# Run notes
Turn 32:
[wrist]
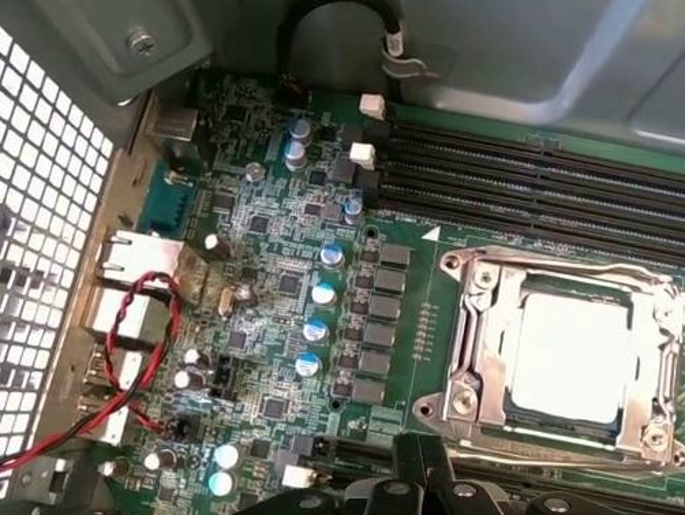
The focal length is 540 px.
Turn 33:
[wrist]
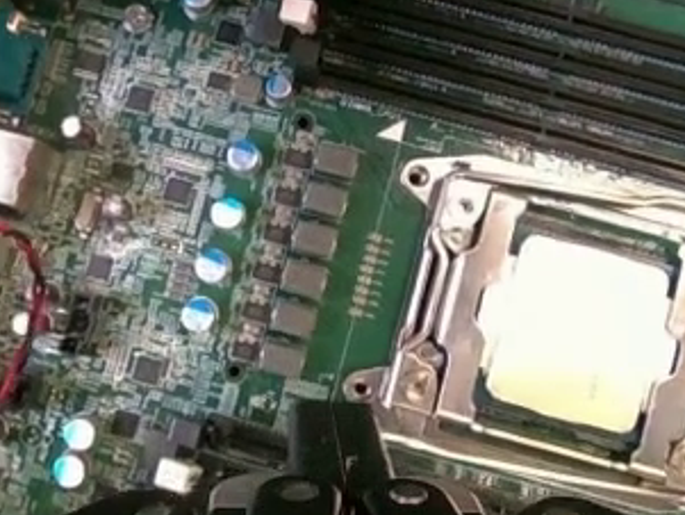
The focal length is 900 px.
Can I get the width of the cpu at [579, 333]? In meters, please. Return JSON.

{"result_m": 0.048}

